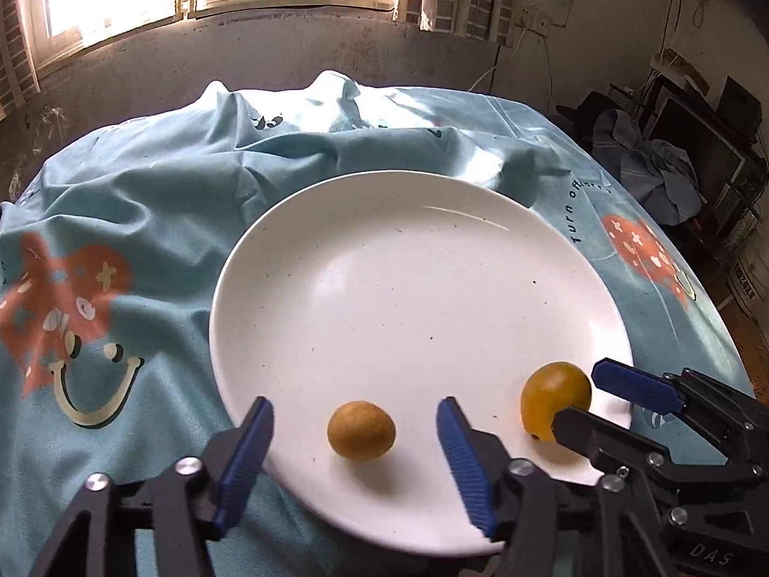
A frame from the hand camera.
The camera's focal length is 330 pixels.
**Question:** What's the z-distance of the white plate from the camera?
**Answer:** From the look of it, the white plate is 23.8 cm from the camera.

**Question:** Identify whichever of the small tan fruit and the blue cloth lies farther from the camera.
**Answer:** Comparing the small tan fruit with the blue cloth, the object at greater depth is the blue cloth.

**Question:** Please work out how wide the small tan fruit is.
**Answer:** Side to side, the width of the small tan fruit is about 2.7 cm.

